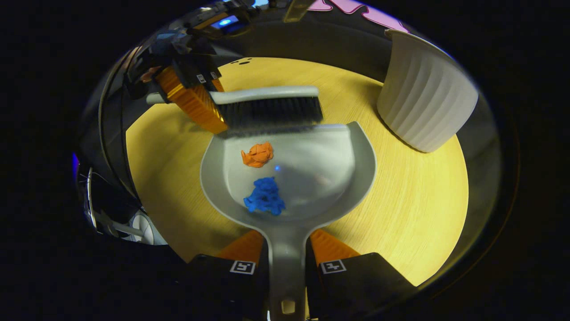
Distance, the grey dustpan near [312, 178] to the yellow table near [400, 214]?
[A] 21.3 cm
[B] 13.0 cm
[B]
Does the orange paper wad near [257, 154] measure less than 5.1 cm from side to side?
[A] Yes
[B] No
[A]
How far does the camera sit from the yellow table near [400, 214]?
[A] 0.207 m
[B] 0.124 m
[B]
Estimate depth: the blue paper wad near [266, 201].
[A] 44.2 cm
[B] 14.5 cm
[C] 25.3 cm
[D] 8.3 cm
[B]
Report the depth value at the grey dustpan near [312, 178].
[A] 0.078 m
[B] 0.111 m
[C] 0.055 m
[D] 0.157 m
[D]
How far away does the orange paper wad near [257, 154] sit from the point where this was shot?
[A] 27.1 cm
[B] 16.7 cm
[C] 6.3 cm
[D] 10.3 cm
[B]
